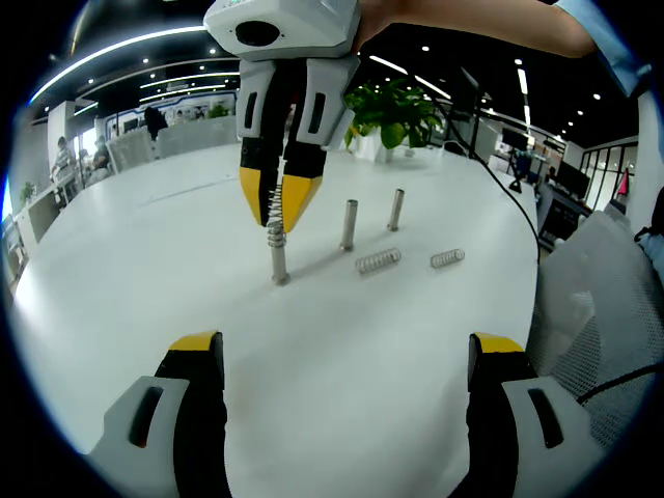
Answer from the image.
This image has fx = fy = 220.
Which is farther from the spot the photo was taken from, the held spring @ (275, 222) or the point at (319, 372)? the held spring @ (275, 222)
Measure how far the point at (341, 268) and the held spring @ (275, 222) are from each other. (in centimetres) 9.3 centimetres
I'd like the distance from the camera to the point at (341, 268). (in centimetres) 22.8 centimetres
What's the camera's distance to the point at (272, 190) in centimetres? 15.2 centimetres
